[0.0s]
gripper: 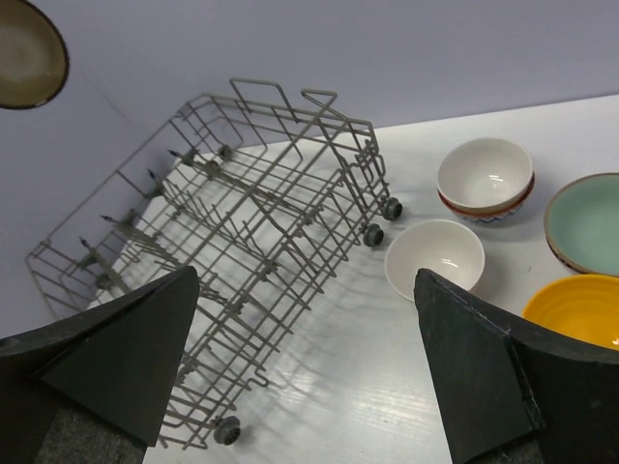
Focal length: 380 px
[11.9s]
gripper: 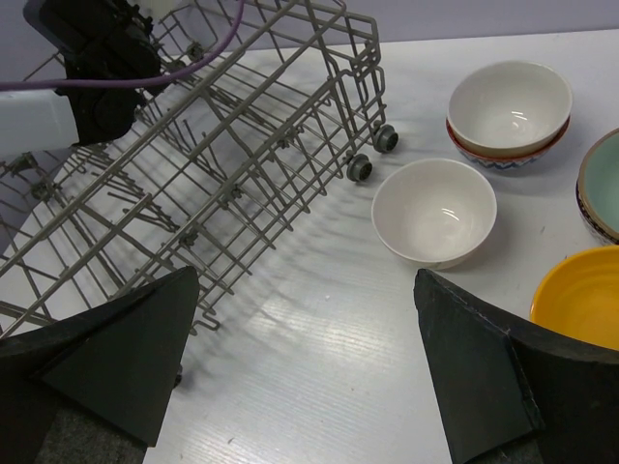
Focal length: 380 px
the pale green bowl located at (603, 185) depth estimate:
32.8 cm
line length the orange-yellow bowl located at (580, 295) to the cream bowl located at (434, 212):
16.5 cm
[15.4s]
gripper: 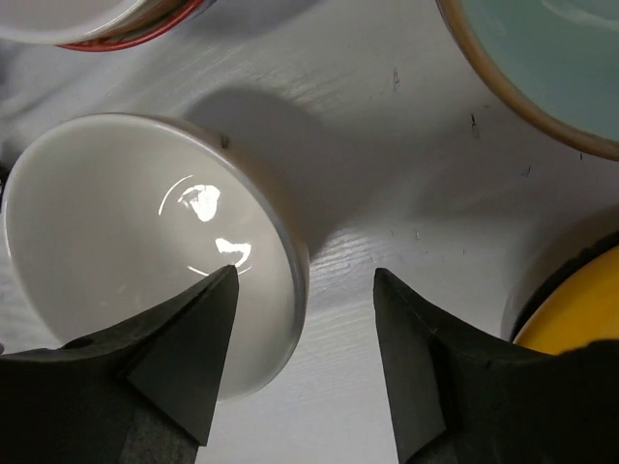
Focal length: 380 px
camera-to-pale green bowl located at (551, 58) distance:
13.7 cm
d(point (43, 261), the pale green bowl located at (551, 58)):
21.0 cm
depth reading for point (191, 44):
16.0 cm
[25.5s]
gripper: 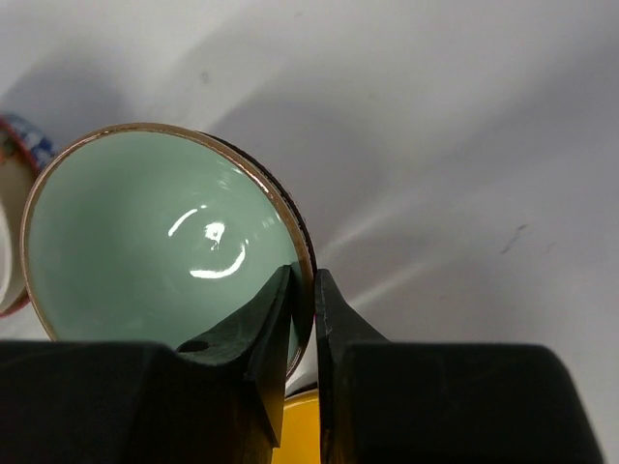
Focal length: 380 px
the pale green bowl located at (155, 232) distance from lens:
16.7 cm
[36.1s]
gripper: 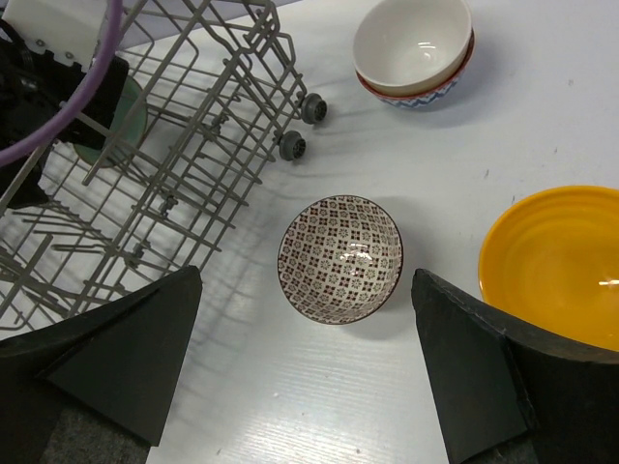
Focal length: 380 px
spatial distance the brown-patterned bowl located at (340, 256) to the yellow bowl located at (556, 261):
17.9 cm
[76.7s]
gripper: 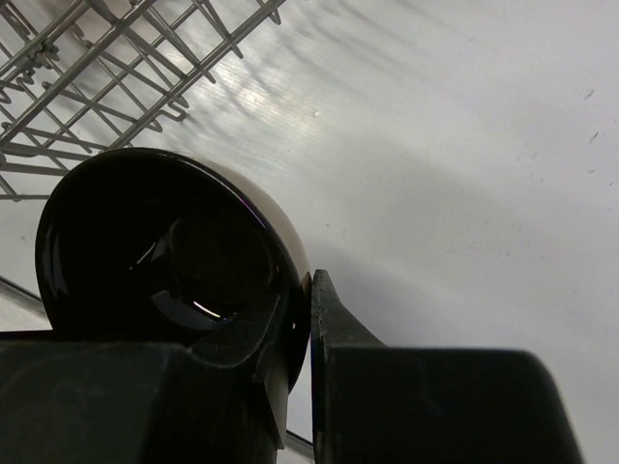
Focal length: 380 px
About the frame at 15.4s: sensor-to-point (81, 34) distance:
9.6 cm
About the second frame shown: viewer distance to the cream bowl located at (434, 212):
42.1 cm
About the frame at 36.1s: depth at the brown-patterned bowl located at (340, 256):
36.6 cm
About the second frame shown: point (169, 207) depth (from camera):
54.7 cm
